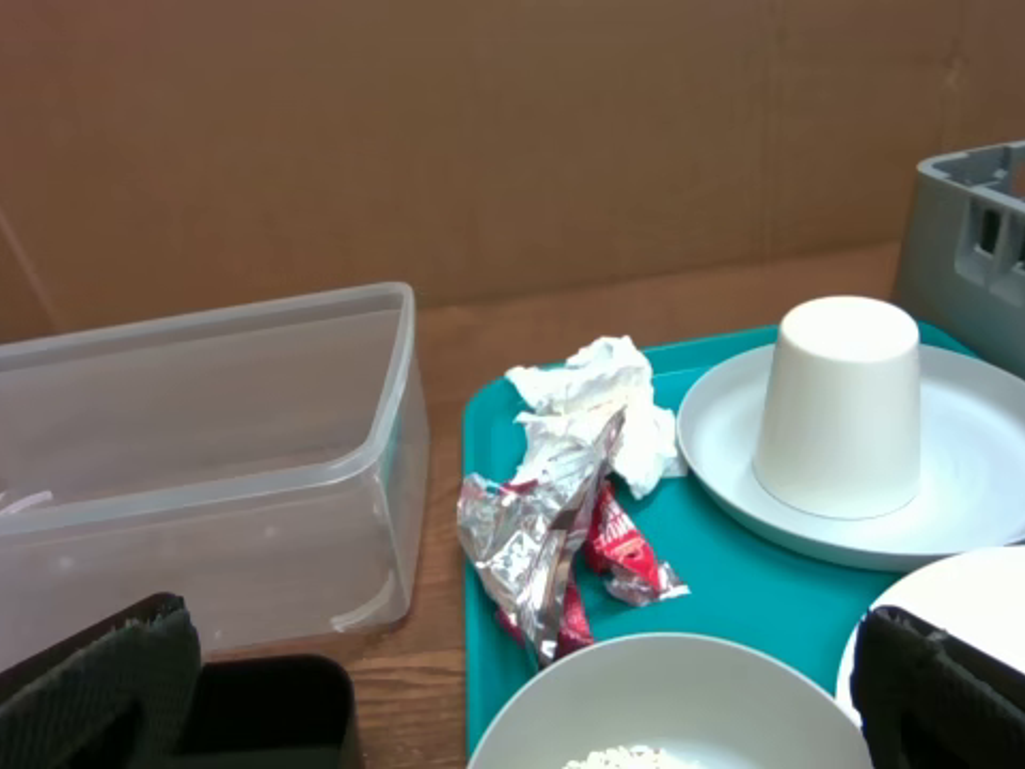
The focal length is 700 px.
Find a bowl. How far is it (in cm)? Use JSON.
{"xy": [680, 693], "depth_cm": 22.8}
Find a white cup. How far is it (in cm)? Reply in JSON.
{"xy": [836, 460], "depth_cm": 30.8}
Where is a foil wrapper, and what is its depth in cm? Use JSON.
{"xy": [522, 520], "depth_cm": 29.3}
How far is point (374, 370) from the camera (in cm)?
41.8
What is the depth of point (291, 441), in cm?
44.0
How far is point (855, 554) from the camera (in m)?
0.289
